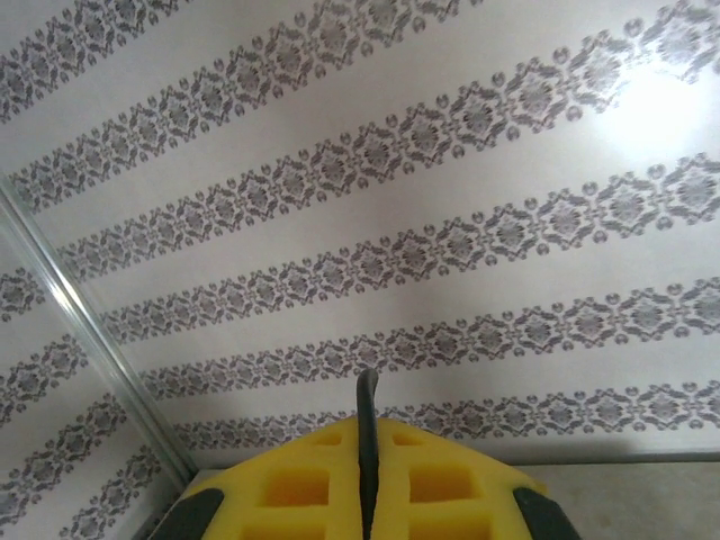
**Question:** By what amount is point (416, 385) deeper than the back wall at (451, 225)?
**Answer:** 121 mm

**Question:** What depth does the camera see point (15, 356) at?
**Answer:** 710 mm

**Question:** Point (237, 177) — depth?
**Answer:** 593 mm

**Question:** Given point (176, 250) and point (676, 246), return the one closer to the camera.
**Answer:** point (676, 246)

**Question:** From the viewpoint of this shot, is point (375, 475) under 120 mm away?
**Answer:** yep

